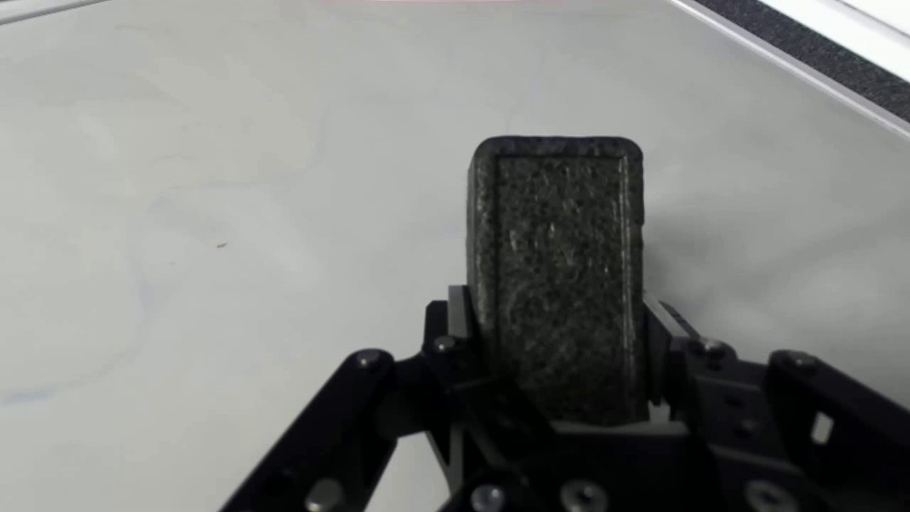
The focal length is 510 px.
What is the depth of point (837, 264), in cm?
29.9
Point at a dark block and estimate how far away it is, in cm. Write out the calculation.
Position in the image: (561, 284)
Edge pixels: (466, 283), (642, 279)
Apparent size = sqrt((642 - 466)^2 + (283 - 279)^2) = 176 px
Physical size: about 4.9 cm
Depth = focal length * physical size / apparent size = 510 * 4.9 / 176 = 14.2 cm
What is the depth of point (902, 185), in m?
0.363
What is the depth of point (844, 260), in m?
0.303
